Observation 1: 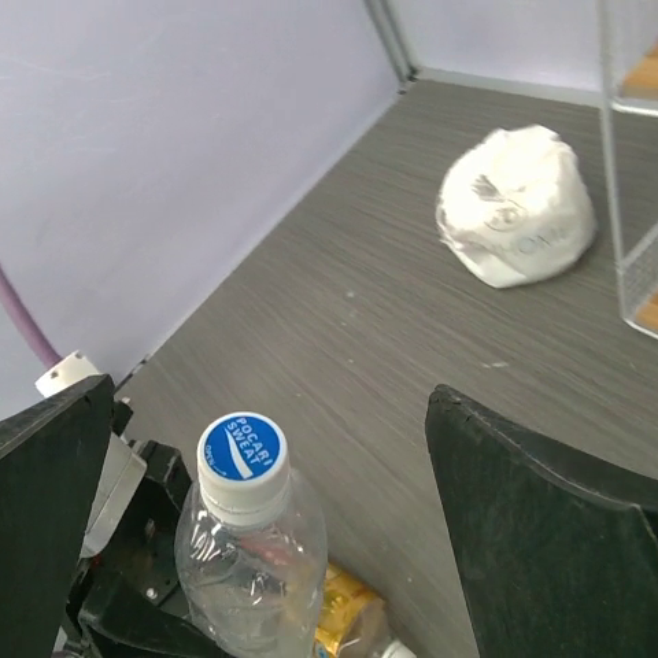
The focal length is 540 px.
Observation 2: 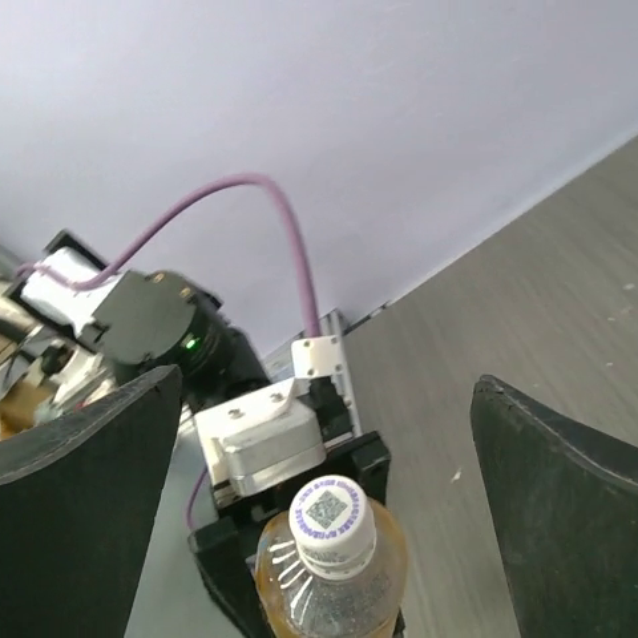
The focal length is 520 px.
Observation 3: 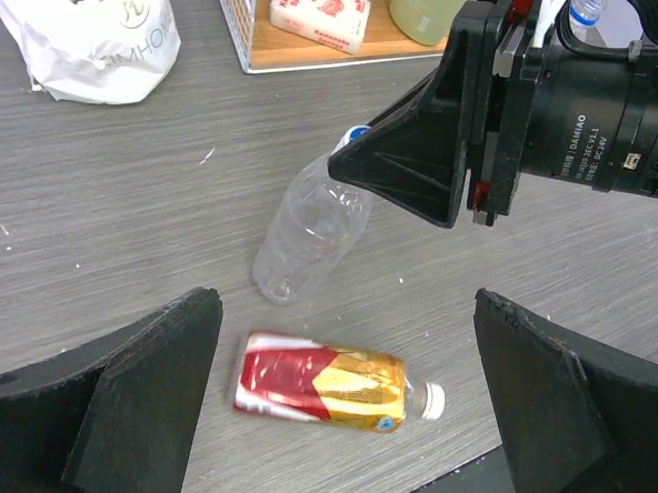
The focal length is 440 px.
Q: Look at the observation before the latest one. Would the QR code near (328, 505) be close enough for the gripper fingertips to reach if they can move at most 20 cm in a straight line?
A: yes
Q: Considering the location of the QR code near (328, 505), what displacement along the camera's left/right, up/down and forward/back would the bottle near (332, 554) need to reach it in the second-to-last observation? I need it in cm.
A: 0.1 to the left; 1.6 up; 0.5 forward
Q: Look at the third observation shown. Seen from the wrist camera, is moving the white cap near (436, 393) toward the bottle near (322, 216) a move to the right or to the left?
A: left
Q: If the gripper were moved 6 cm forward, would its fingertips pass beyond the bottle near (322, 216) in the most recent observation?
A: no
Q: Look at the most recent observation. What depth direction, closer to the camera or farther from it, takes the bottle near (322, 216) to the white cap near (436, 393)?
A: farther
